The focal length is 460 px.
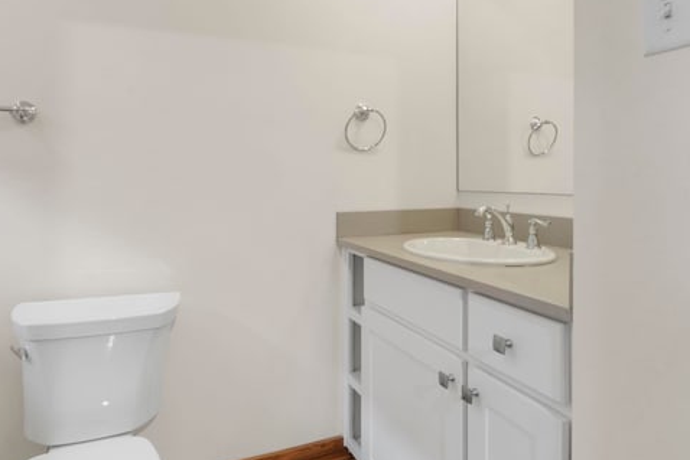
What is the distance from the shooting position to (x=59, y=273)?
1.40 m

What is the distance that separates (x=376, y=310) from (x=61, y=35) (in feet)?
4.23

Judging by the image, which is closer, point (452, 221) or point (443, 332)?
point (443, 332)

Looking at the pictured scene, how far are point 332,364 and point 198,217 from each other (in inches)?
30.2

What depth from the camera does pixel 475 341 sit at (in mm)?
1060

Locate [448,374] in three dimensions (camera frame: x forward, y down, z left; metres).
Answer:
(1.15, 0.36, -0.25)

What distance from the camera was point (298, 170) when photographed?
1.71 m

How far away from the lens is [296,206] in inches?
67.5

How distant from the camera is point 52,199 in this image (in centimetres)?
139

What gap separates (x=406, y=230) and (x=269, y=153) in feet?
2.11

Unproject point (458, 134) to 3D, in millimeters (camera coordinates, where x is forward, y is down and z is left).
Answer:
(2026, -410, -487)

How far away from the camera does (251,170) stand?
1.64m

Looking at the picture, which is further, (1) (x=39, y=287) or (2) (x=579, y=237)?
(1) (x=39, y=287)

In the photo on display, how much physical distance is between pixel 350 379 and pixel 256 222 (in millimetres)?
695

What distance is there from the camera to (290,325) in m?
1.73

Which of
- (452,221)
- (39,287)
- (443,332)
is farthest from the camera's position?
(452,221)

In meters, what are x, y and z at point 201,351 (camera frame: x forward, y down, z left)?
(1.59, 0.42, 0.50)

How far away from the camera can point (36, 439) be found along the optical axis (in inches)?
46.1

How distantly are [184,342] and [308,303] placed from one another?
0.47 metres

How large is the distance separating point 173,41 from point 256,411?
132 centimetres

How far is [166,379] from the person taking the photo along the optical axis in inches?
60.7

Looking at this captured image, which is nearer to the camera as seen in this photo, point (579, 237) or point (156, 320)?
point (579, 237)

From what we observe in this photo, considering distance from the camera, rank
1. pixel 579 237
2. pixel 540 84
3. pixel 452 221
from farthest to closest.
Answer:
pixel 452 221
pixel 540 84
pixel 579 237
